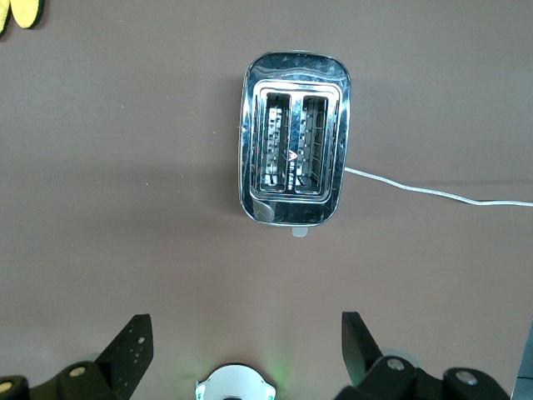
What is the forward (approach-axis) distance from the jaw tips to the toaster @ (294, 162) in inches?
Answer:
12.6 inches
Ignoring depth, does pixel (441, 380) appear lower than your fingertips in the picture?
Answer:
yes
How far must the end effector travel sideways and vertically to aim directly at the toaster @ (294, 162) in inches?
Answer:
right: 2.0 inches, up: 3.1 inches
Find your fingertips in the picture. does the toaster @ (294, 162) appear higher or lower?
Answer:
higher
